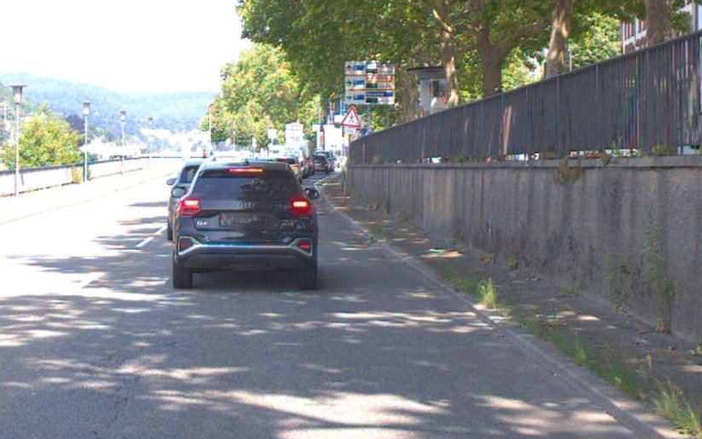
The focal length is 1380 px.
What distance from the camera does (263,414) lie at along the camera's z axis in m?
8.51

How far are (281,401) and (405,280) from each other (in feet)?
31.2

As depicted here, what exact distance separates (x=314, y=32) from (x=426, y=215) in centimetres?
2290

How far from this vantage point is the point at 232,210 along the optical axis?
16183 mm

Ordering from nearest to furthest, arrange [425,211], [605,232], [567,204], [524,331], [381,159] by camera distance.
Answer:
1. [524,331]
2. [605,232]
3. [567,204]
4. [425,211]
5. [381,159]

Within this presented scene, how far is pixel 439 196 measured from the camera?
27.8 meters

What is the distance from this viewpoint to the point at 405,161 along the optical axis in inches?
1330

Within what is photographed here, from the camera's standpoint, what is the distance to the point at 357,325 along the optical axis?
520 inches

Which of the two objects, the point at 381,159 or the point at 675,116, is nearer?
the point at 675,116

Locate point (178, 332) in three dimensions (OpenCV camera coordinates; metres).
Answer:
(-1.57, 0.97, 12.57)

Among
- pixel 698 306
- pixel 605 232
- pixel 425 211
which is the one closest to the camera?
pixel 698 306

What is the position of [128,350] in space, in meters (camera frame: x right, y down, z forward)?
(-1.84, 1.03, 11.35)

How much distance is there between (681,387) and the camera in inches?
363

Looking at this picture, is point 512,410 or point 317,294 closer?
point 512,410

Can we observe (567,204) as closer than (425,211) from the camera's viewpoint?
Yes

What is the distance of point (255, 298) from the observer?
1558 centimetres

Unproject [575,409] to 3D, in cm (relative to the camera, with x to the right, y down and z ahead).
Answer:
(143, 116, 900)

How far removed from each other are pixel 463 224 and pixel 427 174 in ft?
17.9

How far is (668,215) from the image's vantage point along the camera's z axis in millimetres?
12144

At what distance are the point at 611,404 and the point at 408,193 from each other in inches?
966

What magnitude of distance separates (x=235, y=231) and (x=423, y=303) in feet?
8.04

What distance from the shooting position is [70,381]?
9.63 meters

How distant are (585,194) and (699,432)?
7.78 metres
